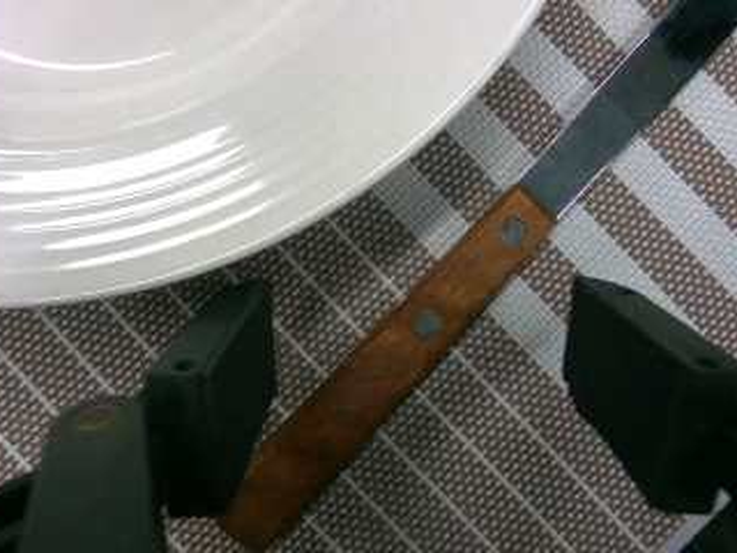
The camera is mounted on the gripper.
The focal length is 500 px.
**Distance of the surface at [590, 114] from the lens?**
Around 11.6 cm

**Is the separation between the knife @ [436, 321] and the camera under 7 cm?**
No

**Which is closer: the surface at [226, 192], the woven striped placemat @ [701, 217]?**
The surface at [226, 192]

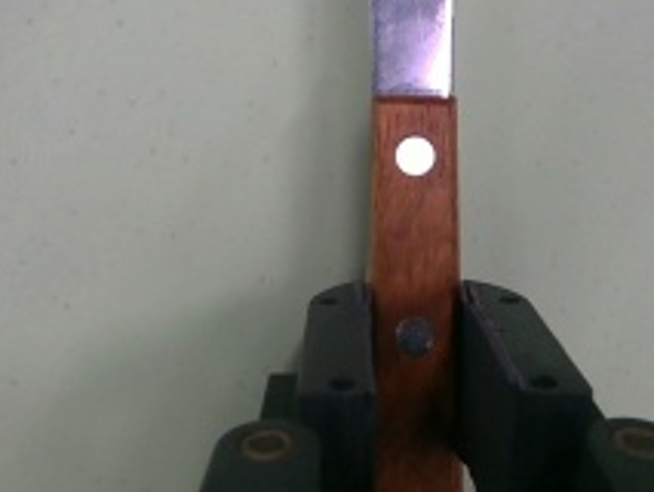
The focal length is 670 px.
**Distance of the green tray @ [16, 232] from the lens?**
Around 10.3 cm

**Is the separation between the surface at [603, 176] and the camera under 30 cm?**
Yes

**Which is closer: the surface at [520, 453], the surface at [477, 7]?**
The surface at [520, 453]

